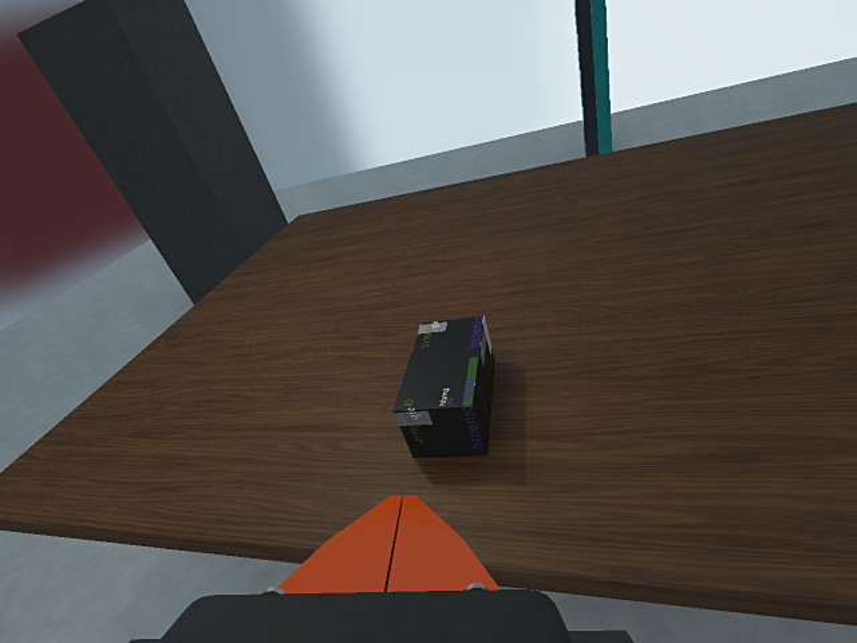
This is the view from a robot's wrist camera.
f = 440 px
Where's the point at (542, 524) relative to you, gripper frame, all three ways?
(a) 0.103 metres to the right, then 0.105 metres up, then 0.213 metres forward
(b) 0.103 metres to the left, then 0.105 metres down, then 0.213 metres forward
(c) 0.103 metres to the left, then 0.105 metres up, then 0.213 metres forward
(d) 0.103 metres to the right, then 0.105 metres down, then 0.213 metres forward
d
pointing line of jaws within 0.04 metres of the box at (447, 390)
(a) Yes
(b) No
a
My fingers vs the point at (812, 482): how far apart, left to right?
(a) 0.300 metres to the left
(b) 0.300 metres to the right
b
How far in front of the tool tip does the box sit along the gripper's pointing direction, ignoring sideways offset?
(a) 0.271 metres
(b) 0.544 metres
a
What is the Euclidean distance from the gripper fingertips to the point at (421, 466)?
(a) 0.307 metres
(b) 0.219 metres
a
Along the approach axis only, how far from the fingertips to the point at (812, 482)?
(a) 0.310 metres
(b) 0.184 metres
b
